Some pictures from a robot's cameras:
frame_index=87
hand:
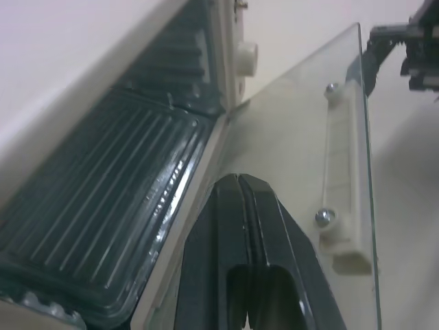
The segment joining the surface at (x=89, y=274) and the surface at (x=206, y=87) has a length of 216 millimeters.
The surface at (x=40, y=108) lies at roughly 96 millimeters from the camera.
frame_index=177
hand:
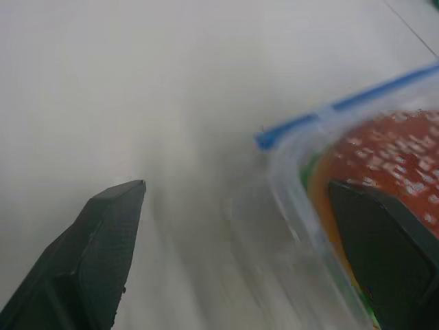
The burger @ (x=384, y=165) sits 110 millimeters from the camera.
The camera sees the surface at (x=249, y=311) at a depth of 109 millimeters.
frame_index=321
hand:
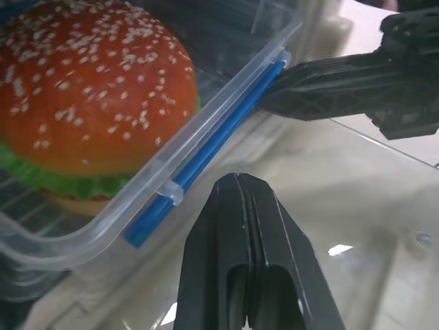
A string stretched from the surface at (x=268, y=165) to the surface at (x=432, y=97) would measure 108 millimeters.
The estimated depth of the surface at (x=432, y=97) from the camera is 129 millimeters.
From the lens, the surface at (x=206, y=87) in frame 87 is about 304 millimeters away.
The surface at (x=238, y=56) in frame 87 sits 286 millimeters from the camera.
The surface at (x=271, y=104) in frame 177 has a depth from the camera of 148 millimeters.
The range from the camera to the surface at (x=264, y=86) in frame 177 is 153 millimeters.
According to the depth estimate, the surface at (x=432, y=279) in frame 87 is 188 millimeters from the camera.
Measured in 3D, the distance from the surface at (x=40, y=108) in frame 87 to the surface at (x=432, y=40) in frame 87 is 252 millimeters.
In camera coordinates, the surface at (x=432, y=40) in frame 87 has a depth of 195 millimeters.
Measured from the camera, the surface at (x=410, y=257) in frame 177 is 60 millimeters away.
